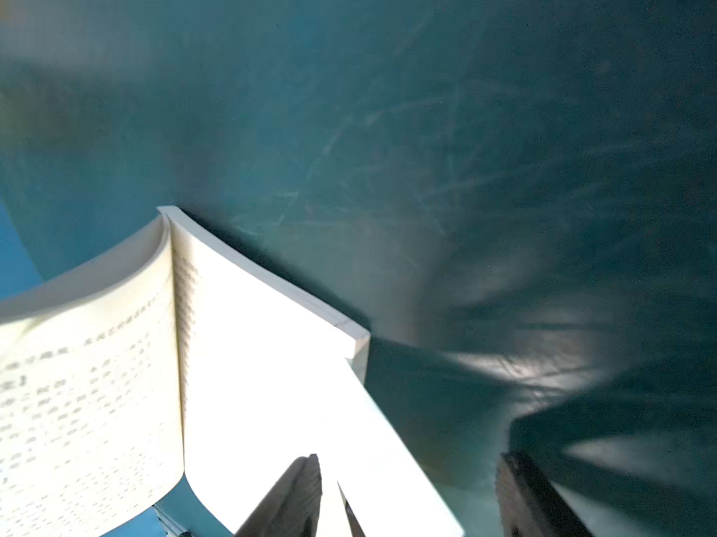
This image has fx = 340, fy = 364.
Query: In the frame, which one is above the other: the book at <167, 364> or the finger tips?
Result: the book at <167, 364>
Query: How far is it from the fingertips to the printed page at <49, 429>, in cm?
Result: 14.6cm
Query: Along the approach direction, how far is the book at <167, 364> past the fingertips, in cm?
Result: 7.5cm
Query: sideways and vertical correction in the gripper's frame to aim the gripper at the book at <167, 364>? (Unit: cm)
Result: left by 12.0cm / down by 2.0cm
